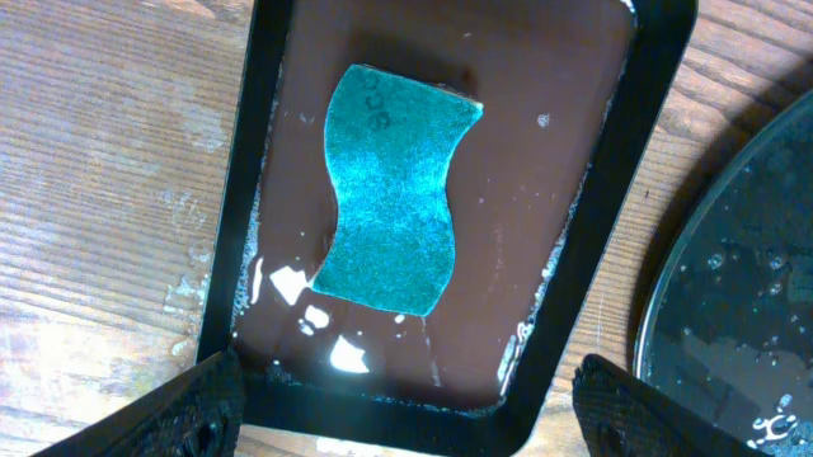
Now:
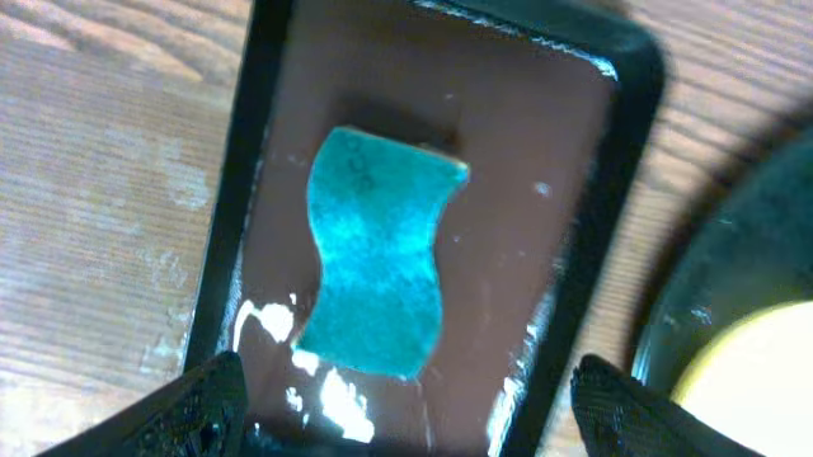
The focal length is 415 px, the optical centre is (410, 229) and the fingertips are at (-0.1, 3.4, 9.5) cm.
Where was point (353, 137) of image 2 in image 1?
[370, 74]
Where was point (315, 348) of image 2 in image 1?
[333, 286]
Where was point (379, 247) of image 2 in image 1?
[395, 187]
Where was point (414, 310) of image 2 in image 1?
[428, 250]
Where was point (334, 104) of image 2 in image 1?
[350, 43]
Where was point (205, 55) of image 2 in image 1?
out of view
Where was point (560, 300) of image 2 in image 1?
[574, 244]
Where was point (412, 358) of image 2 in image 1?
[427, 298]
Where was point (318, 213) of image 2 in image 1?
[334, 153]
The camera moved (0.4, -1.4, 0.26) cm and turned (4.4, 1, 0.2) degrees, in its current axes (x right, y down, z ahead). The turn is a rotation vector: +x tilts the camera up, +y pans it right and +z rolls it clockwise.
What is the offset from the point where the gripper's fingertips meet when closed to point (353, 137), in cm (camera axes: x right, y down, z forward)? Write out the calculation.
Match in image 1: (370, 74)
Lens distortion: small
Without the rotation = (370, 74) rotated by (-4.4, -1, -0.2) degrees = (363, 109)
Shift in y = 109 - 137 = -28 px
Pixels from centre = 109 - 229 = -120 px
Depth = (focal length * move down - pixels from centre * move ahead) / shift = (415 * (-1.4) - (-120) * 0.26) / (-28) = (-581 - (-31.2)) / (-28) = -549.8 / (-28) = 19.6 cm
Right of the camera = (x - centre x) * depth / focal length = (353 - 410) * 19.6 / 415 = -2.7 cm
Down from the camera = (y - centre y) * depth / focal length = (137 - 229) * 19.6 / 415 = -4.3 cm
Offset = (right, down, depth) - fingertips = (-2.7, -4.3, 19.6) - (-0.1, 3.4, 9.5) = (-2.6, -7.7, 10.1) cm
Between the fingers? no
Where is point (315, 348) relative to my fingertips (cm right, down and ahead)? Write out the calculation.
Match in image 1: (333, 286)
Lens distortion: small
Without the rotation = (333, 286) rotated by (-4.4, -1, -0.2) degrees = (325, 319)
Shift in y = 319 - 348 = -29 px
Pixels from centre = 319 - 229 = 90 px
Depth = (focal length * move down - pixels from centre * move ahead) / shift = (415 * (-1.4) - 90 * 0.26) / (-29) = (-581 - 23.4) / (-29) = -604.4 / (-29) = 20.8 cm
Right of the camera = (x - centre x) * depth / focal length = (315 - 410) * 20.8 / 415 = -4.8 cm
Down from the camera = (y - centre y) * depth / focal length = (348 - 229) * 20.8 / 415 = 6.0 cm
Offset = (right, down, depth) - fingertips = (-4.8, 6.0, 20.8) - (-0.1, 3.4, 9.5) = (-4.7, 2.6, 11.3) cm
Between the fingers? no
